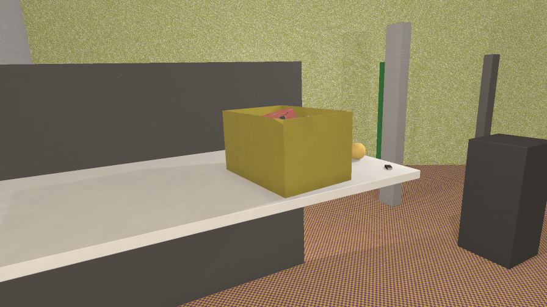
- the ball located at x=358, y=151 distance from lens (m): 1.24
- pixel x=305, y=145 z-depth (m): 0.90
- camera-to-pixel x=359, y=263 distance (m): 1.94
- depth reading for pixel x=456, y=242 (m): 2.13
